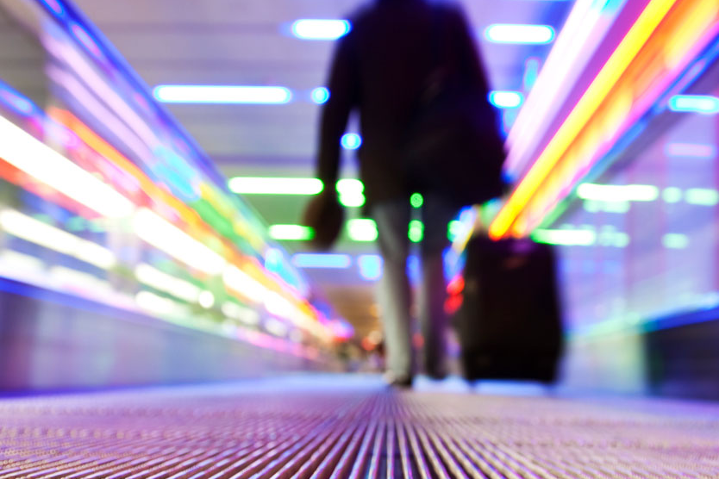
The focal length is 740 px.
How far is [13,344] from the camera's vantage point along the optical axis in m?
3.50

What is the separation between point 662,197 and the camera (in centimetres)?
520

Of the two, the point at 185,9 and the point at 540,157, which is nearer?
the point at 540,157

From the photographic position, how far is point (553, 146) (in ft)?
20.7

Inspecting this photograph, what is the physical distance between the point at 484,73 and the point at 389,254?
1129 millimetres

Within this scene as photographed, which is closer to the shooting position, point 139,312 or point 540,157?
point 139,312

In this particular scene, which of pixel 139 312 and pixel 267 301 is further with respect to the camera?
pixel 267 301

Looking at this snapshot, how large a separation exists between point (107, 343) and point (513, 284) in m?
2.53

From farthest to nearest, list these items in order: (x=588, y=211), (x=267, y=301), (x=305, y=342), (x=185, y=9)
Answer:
1. (x=305, y=342)
2. (x=267, y=301)
3. (x=185, y=9)
4. (x=588, y=211)

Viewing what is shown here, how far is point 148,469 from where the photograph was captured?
101cm

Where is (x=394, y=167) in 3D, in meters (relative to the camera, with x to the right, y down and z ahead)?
(0.19, -0.38, 4.09)

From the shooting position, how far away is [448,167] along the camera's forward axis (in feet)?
12.8

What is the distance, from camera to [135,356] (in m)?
5.11

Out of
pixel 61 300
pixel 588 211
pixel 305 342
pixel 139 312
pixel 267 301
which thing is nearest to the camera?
pixel 61 300

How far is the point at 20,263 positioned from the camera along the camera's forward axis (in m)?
4.20

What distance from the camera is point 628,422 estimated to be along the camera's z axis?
197 cm

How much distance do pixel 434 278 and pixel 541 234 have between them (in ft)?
12.2

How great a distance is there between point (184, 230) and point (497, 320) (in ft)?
13.7

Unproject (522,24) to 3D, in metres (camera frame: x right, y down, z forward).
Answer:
(1.99, -2.57, 9.29)

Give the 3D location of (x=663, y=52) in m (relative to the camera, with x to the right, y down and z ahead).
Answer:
(1.69, -1.02, 4.21)

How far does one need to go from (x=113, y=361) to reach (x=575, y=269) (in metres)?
4.68

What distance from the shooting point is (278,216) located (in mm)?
17771

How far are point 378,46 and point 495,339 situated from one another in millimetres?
1817
